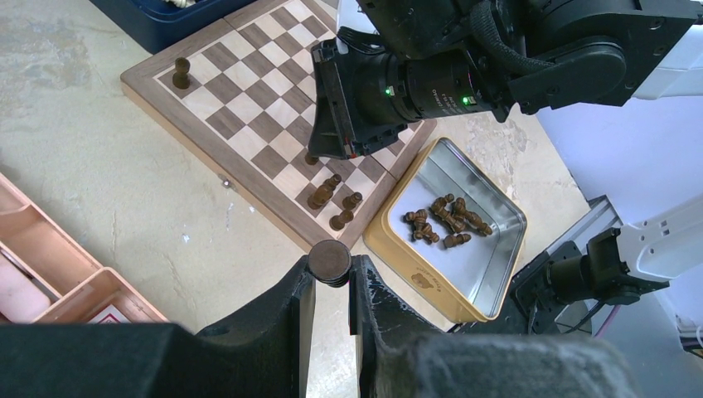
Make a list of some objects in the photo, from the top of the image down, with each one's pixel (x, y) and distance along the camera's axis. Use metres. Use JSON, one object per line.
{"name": "dark blue plastic container", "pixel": [155, 25], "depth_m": 0.353}
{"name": "wooden chessboard", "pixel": [239, 92], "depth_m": 0.394}

